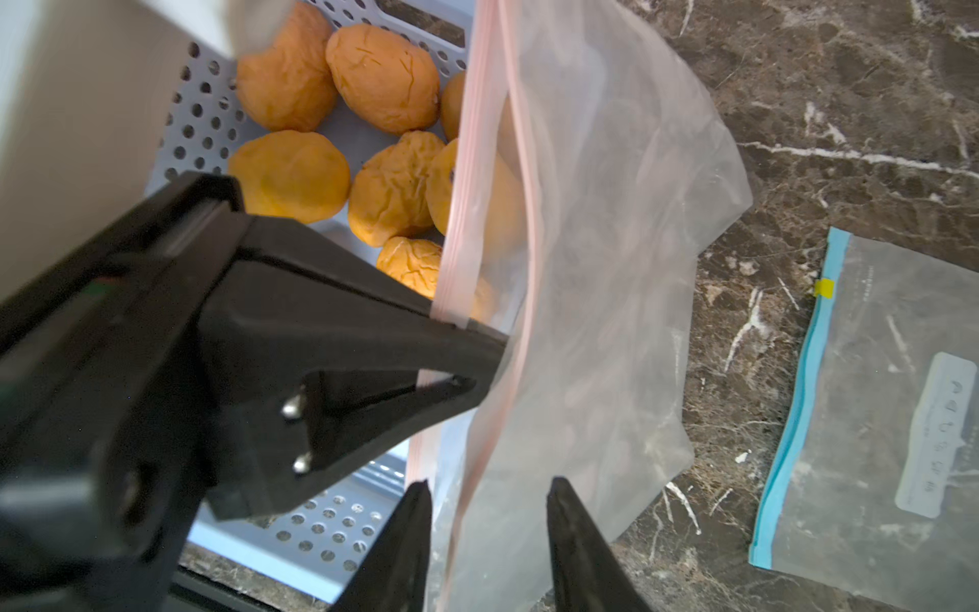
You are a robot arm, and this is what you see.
<question>Which way should the bag at (868, 515) slide to reach the nearer side edge of the photo, left or right?</question>
<answer>Right.</answer>
<question>Reading the image line by line, starting at the top like a page of text, which of the orange-tan oval potato at (385, 73) or the yellow potato at (389, 211) comes earlier?</question>
<answer>The orange-tan oval potato.</answer>
<question>If this image loads line by line from the top down, which of the yellow potato at (389, 211) or the orange-tan oval potato at (385, 73) appears on screen first?</question>
<answer>The orange-tan oval potato.</answer>
